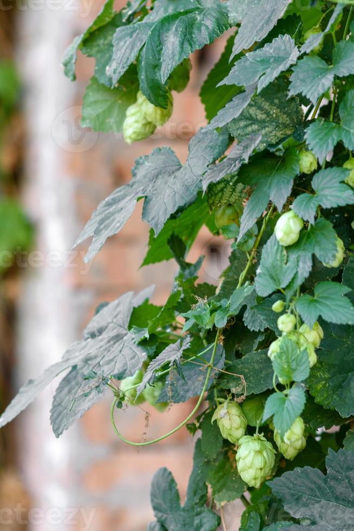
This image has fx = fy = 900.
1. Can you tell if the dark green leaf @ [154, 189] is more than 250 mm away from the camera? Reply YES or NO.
YES
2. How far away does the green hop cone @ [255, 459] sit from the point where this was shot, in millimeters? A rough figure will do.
approximately 561 mm
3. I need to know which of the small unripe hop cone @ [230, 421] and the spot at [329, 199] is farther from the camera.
the small unripe hop cone @ [230, 421]
